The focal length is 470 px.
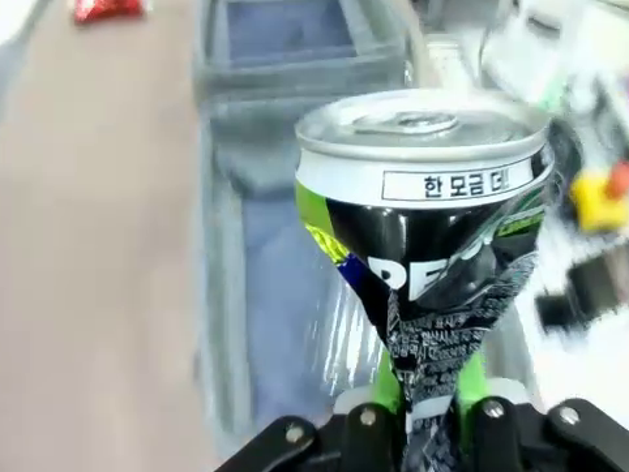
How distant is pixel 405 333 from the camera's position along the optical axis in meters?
0.10

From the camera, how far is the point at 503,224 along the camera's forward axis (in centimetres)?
8.6

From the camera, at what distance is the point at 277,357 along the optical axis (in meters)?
0.38

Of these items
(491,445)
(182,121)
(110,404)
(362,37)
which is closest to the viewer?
(491,445)

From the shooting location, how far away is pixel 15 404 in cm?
35.8

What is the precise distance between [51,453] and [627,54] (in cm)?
101.5

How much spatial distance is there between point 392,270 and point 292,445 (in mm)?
46

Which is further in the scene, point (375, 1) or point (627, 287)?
point (375, 1)

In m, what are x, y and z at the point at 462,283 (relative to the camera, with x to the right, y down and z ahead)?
(0.030, 0.010, 0.091)

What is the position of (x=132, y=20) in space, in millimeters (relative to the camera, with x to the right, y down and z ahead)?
(-271, -314, 611)

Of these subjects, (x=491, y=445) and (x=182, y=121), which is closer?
(x=491, y=445)

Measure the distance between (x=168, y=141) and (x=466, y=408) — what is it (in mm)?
464

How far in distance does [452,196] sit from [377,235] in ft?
0.05

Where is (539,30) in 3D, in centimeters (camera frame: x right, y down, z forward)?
(33.0, -30.7, 60.1)

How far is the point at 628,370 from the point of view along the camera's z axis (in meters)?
0.51

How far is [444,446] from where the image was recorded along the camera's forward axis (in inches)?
4.18

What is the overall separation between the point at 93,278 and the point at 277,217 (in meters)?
0.19

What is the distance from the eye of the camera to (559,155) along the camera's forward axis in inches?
25.42

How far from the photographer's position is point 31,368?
0.38 m

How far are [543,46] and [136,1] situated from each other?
1.987 feet

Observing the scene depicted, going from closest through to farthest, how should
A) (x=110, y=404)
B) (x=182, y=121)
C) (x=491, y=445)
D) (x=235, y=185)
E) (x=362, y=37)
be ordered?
(x=491, y=445) → (x=110, y=404) → (x=235, y=185) → (x=182, y=121) → (x=362, y=37)

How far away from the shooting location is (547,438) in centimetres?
9.2
